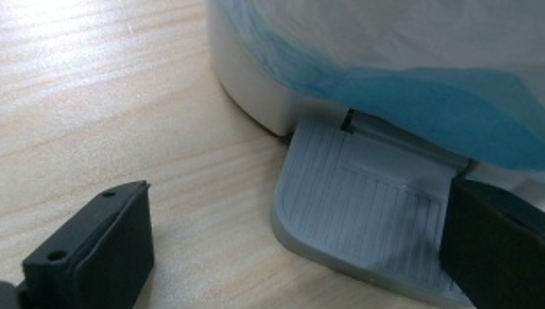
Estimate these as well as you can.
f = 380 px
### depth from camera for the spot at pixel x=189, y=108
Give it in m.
0.135 meters or so.

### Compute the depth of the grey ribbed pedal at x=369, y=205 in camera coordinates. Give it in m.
Roughly 0.098 meters from the viewpoint.

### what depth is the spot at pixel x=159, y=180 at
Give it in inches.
Approximately 4.6 inches.

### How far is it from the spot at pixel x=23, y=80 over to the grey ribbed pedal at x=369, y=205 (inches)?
The distance is about 4.8 inches.

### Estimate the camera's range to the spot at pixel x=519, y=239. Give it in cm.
Looks like 6.9 centimeters.

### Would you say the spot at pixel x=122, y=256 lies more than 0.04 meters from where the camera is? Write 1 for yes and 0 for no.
1

